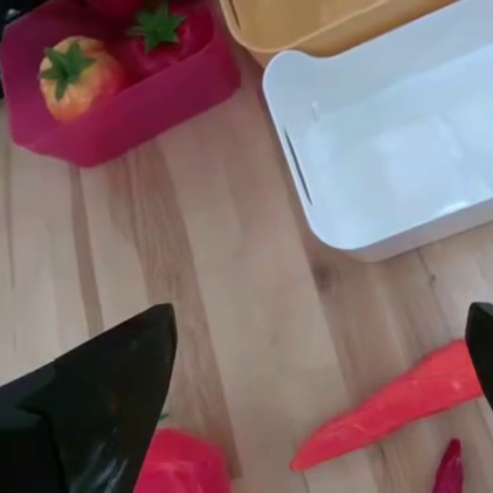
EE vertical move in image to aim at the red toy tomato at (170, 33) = Up
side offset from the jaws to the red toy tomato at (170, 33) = Left: 9 centimetres
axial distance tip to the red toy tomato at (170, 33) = 27 centimetres
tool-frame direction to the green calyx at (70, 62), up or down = Up
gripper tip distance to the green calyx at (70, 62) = 35 centimetres
